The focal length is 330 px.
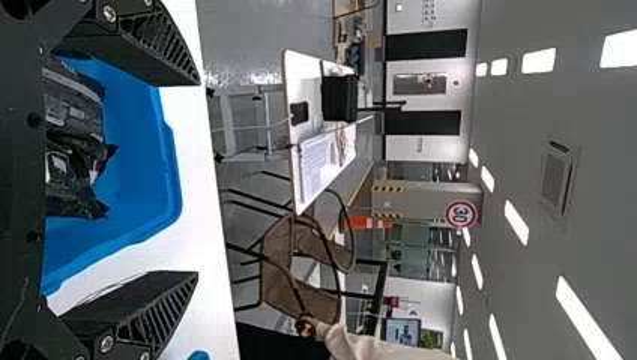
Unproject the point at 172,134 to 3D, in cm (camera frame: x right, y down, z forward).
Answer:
(-18.1, -5.5, 39.9)

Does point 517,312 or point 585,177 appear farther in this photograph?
point 517,312

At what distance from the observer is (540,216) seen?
4.203 metres

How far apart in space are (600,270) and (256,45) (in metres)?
3.532

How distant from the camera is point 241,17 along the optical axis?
226.4cm

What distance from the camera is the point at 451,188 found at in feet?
25.428

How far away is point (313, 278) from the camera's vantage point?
393.5 cm

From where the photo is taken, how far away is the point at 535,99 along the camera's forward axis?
450.2 centimetres

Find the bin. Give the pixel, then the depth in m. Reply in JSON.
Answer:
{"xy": [143, 161], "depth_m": 0.399}

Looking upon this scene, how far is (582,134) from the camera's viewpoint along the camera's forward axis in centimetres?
324.5

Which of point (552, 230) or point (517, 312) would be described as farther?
point (517, 312)

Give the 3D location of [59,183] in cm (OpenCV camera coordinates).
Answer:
(-22.0, 0.4, 27.3)

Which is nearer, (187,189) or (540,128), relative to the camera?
(187,189)

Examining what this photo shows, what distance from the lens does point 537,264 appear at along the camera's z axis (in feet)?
13.806

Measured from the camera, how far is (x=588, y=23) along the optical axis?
3.239 metres

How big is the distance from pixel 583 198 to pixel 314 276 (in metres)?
2.957

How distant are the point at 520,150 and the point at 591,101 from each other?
1980 mm

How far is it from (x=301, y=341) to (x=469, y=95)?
801.9 cm
